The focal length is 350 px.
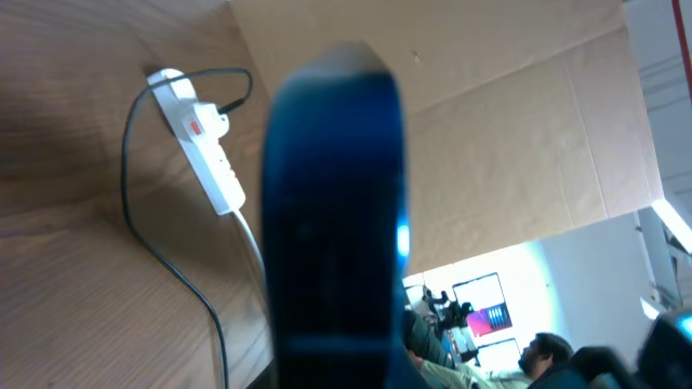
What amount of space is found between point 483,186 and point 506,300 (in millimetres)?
2940

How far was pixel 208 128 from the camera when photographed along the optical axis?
449mm

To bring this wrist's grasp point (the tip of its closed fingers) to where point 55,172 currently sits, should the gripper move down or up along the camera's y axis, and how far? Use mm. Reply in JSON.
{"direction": "up", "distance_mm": 53}

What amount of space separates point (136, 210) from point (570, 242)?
358.8 centimetres

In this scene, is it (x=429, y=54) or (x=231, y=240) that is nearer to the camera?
(x=231, y=240)

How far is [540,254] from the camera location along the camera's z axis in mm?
3223

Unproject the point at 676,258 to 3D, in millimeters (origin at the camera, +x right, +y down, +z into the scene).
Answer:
(2772, 543, 2943)

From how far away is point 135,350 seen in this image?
30.9cm

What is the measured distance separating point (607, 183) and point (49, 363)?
0.984 m

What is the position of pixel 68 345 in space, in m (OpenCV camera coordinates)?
(-0.210, 0.113, 0.260)

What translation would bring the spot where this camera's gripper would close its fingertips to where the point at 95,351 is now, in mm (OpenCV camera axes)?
(-200, 91, 181)

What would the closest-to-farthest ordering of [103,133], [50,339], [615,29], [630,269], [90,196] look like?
[50,339], [90,196], [103,133], [615,29], [630,269]

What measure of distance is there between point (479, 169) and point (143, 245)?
720mm

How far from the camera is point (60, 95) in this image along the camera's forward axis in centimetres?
32.7

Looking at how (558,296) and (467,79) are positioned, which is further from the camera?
(558,296)

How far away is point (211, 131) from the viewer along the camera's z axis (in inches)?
17.90

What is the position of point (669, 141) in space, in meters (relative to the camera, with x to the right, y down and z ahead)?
(2.309, -0.386, 2.499)

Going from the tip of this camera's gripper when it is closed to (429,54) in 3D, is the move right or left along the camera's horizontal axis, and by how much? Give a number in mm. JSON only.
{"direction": "right", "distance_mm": 184}

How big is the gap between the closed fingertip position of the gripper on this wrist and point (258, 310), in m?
0.458

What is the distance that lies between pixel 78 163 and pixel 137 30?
0.827ft

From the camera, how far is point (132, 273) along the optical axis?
0.334 metres

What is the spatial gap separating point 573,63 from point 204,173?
77.0 cm

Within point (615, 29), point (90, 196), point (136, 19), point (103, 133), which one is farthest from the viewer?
point (615, 29)

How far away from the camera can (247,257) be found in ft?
1.733

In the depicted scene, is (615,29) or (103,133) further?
(615,29)

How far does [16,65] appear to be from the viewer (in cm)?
29.9

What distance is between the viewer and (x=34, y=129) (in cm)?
29.2
